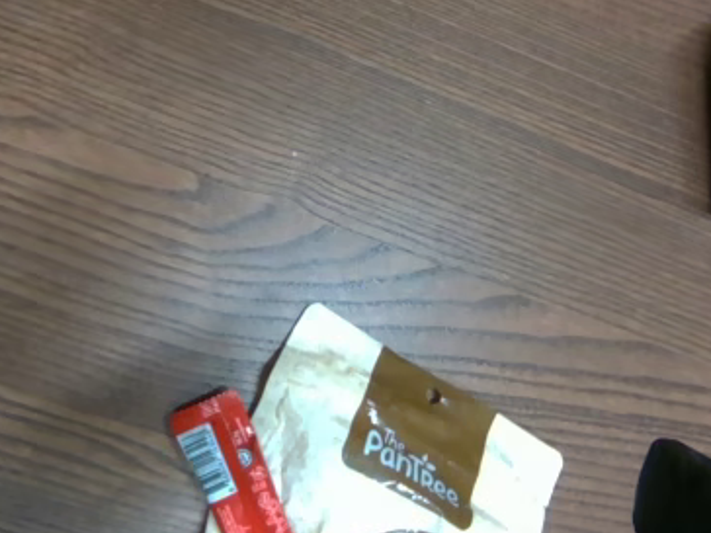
<question>fingertips—the PanTree pouch distance? Reply in plain English.</question>
<answer>Looks like 8.3 inches.</answer>
<question>The red stick packet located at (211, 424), left of the hand or right of it? Reply in plain English.</question>
<answer>Left, judging by the image.</answer>
<question>Give the along-axis distance from the fingertip plane to the red stick packet. Reply in plain English.</question>
<answer>Roughly 5.9 inches.</answer>
